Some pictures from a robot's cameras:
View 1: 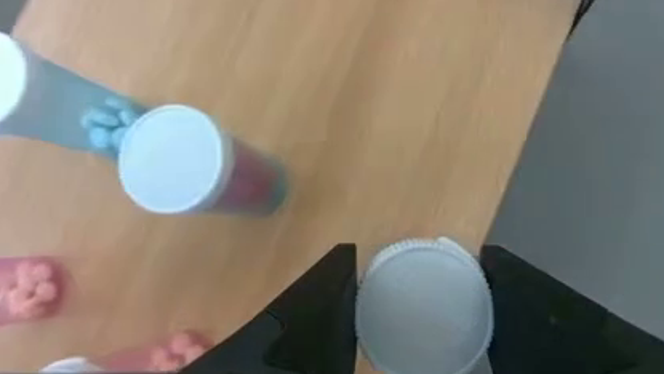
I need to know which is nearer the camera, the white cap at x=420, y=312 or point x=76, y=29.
Comparing the white cap at x=420, y=312 and point x=76, y=29, the smaller distance from the camera belongs to the white cap at x=420, y=312.
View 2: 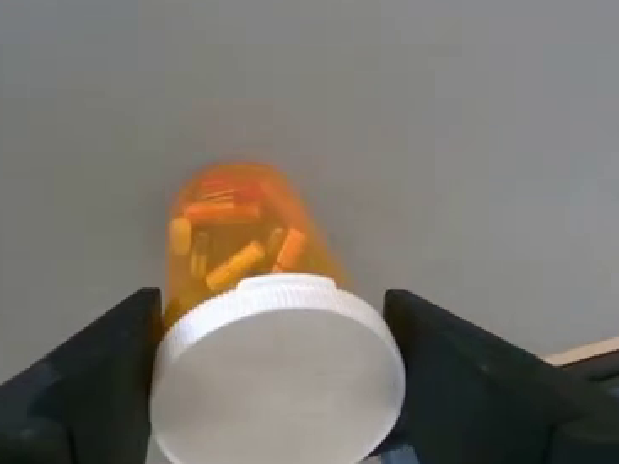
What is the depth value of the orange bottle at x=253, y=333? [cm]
Seen from the camera, the orange bottle at x=253, y=333 lies at a depth of 8.6 centimeters.
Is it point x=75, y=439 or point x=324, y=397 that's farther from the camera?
Checking point x=75, y=439 against point x=324, y=397, the farther from the camera turns out to be point x=324, y=397.
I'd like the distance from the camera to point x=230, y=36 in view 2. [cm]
Relative to the camera, point x=230, y=36 in view 2 sits at a depth of 12.7 centimeters.
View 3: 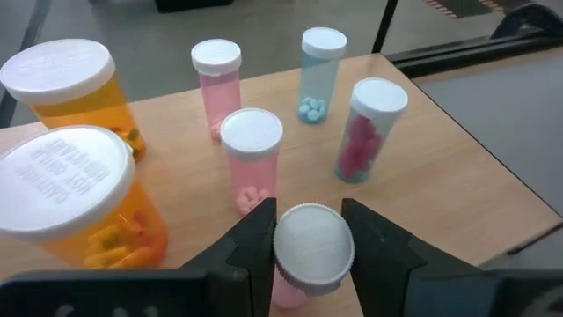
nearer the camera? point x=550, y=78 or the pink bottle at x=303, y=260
In this photo, of point x=550, y=78 and the pink bottle at x=303, y=260, the one closer to the camera is the pink bottle at x=303, y=260.
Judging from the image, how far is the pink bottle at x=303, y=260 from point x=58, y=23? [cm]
distance from the pink bottle at x=303, y=260 to point x=58, y=23 is roughly 268.4 centimeters
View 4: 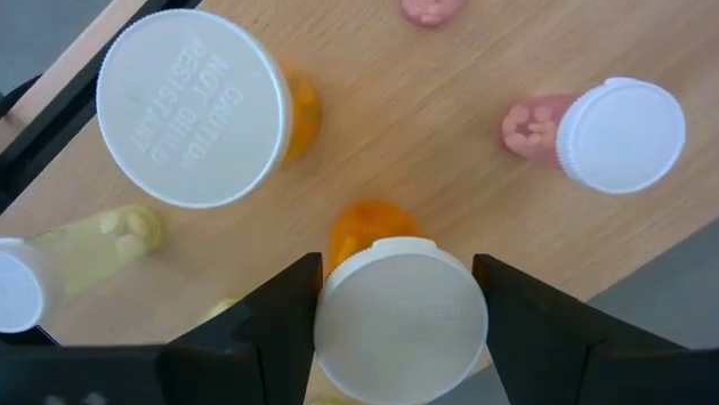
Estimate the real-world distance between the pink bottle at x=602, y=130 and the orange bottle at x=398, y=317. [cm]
As the crow flies, the pink bottle at x=602, y=130 to the orange bottle at x=398, y=317 is 6.5 centimeters.
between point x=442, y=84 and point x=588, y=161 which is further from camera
In terms of distance to the camera, between point x=442, y=84 and point x=588, y=161 the larger belongs to point x=442, y=84.
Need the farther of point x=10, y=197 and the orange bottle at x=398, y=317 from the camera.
Out of point x=10, y=197 and the orange bottle at x=398, y=317, the one further from the camera is point x=10, y=197.
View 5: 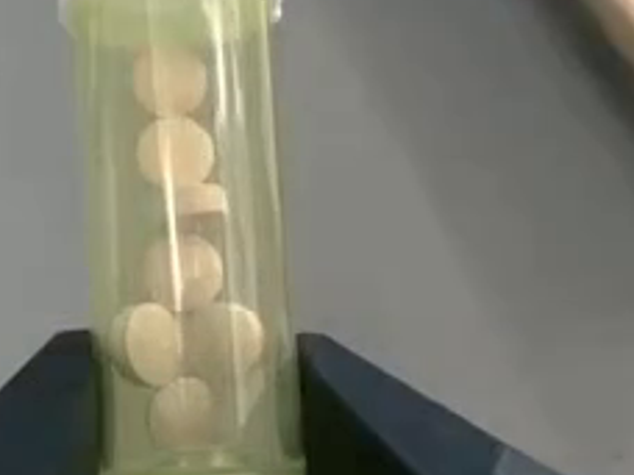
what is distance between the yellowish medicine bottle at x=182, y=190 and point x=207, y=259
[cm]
Straight-line distance, the yellowish medicine bottle at x=182, y=190 to point x=207, y=259: 0.8 centimeters.
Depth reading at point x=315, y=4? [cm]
The distance between the lens and point x=315, y=4 is 31.8 centimeters.
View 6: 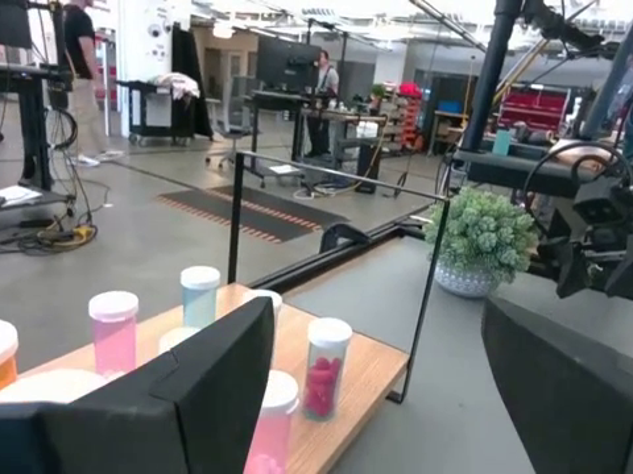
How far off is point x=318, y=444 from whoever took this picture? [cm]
The image puts point x=318, y=444 at a depth of 26.0 centimeters.
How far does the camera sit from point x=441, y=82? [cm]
Point x=441, y=82 is at a depth of 371.0 centimeters.
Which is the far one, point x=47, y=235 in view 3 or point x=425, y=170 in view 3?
Comparing point x=47, y=235 in view 3 with point x=425, y=170 in view 3, the object at greater depth is point x=425, y=170 in view 3.
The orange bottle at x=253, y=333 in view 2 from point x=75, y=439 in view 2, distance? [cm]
The orange bottle at x=253, y=333 in view 2 and point x=75, y=439 in view 2 sit about 3.3 centimeters from each other.
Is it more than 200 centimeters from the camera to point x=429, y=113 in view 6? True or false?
True
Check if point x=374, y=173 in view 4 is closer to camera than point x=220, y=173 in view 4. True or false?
False
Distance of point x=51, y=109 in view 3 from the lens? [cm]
Point x=51, y=109 in view 3 appears at a camera distance of 12.9 centimeters.
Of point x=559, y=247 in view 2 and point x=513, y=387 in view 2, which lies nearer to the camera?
Of point x=559, y=247 in view 2 and point x=513, y=387 in view 2, nearest the camera position is point x=513, y=387 in view 2.
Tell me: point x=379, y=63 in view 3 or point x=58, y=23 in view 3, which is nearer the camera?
Of point x=379, y=63 in view 3 and point x=58, y=23 in view 3, the lower depth value goes to point x=379, y=63 in view 3.
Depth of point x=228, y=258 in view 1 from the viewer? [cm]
The image puts point x=228, y=258 in view 1 at a depth of 18.4 centimeters.
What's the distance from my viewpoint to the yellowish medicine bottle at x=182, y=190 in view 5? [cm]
The yellowish medicine bottle at x=182, y=190 in view 5 lies at roughly 9.5 centimeters from the camera.
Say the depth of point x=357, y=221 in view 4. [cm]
Along the camera's viewing axis, point x=357, y=221 in view 4 is 14.2 centimeters out.
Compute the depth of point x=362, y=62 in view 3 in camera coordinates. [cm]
The camera sees point x=362, y=62 in view 3 at a depth of 26.7 centimeters.
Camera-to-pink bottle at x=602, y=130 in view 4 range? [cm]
The pink bottle at x=602, y=130 in view 4 lies at roughly 8.4 centimeters from the camera.
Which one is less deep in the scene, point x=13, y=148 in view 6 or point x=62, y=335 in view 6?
Looking at point x=13, y=148 in view 6 and point x=62, y=335 in view 6, the camera sits closer to point x=62, y=335 in view 6.
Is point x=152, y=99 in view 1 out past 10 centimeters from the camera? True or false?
True
